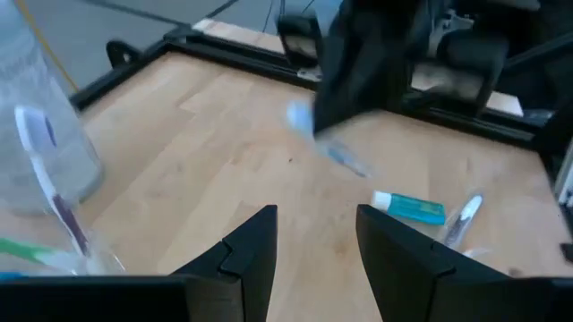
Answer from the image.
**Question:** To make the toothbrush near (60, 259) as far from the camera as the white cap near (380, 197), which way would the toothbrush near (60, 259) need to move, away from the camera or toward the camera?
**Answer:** away from the camera

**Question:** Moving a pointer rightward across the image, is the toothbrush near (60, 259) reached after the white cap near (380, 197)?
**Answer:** no

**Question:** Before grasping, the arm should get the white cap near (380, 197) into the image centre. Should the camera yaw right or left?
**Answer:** right

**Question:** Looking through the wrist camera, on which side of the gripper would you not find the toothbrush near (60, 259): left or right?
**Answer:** right

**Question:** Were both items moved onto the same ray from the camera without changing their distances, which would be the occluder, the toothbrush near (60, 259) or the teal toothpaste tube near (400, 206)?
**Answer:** the toothbrush

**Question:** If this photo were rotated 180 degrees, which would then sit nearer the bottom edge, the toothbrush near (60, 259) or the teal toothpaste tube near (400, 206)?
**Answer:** the teal toothpaste tube

